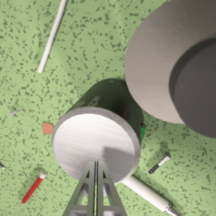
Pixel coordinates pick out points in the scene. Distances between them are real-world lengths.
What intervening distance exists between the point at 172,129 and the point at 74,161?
146 mm

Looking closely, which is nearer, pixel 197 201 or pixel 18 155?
pixel 197 201

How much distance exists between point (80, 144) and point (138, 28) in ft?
0.30

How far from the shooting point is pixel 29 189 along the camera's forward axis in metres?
0.32

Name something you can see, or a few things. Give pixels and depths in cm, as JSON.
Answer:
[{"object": "pencil", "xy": [33, 187], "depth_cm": 31.6}, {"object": "bolt", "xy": [160, 163], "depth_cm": 26.0}, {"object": "coin", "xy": [47, 128], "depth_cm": 27.7}, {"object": "can", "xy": [100, 132], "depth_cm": 14.1}, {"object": "marker", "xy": [150, 195], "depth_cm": 27.2}, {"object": "bottle", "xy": [195, 72], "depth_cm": 5.5}]

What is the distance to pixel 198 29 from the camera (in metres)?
0.07

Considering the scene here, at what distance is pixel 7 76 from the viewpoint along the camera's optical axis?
260 mm

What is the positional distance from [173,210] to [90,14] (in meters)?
0.29

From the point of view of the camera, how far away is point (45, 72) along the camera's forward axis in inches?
9.79

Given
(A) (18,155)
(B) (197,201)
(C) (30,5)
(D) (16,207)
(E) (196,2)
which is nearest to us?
(E) (196,2)

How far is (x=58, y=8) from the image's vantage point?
21.3 cm

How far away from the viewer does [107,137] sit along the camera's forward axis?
0.464ft

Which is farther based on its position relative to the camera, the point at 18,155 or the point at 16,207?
the point at 16,207

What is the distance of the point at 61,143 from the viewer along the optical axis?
0.493ft

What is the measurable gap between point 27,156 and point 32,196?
88mm

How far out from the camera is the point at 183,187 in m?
0.28

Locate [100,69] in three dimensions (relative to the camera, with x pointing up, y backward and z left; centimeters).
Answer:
(4.8, -23.6, 1.0)

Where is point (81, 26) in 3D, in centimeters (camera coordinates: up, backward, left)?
(9.6, -22.1, 3.2)
